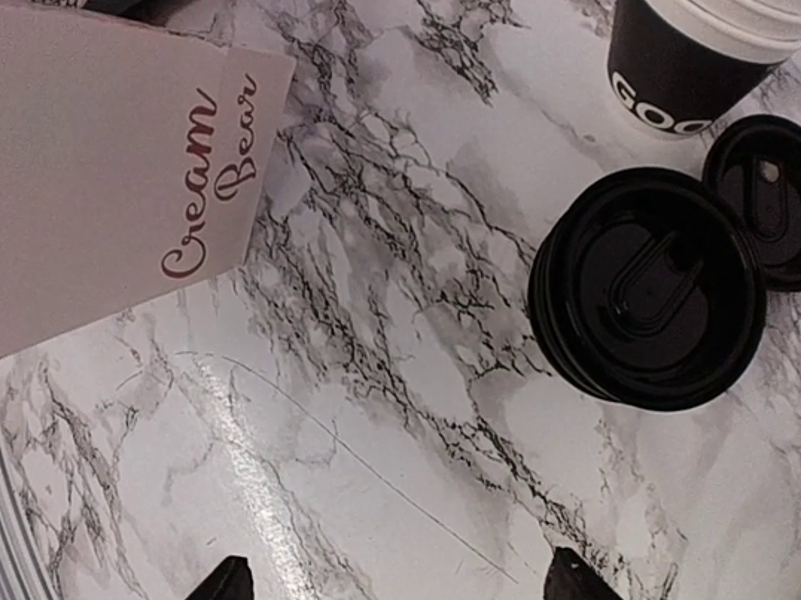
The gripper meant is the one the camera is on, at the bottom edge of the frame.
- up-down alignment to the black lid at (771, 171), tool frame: Up by 67 millimeters.
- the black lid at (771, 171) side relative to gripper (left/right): Right.
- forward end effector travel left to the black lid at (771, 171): 165 millimeters.
